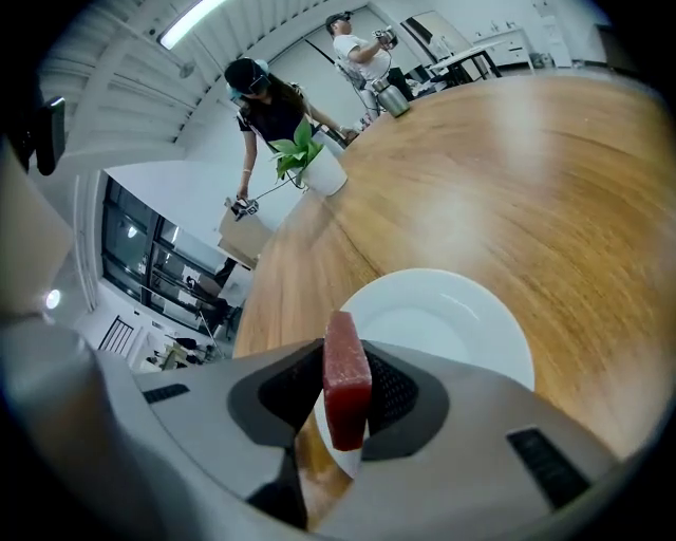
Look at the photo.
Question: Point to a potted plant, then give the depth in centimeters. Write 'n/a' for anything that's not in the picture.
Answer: (314, 167), 32.9 centimeters

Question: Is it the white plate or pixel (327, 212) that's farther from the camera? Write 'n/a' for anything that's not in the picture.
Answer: Between the white plate and pixel (327, 212), the object deeper in the scene is pixel (327, 212).

